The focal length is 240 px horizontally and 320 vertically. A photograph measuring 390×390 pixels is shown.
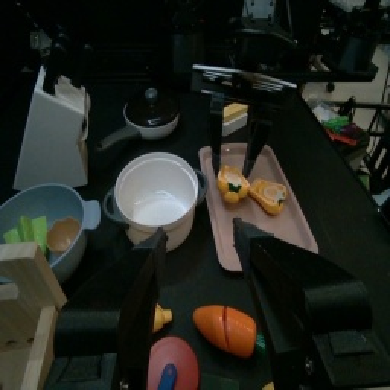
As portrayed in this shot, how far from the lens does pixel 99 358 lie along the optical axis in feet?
0.226

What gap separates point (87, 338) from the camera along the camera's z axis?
0.225ft

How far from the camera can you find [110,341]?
0.069 meters

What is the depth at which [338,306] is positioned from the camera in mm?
71

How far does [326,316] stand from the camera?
71mm

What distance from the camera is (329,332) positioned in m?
0.071
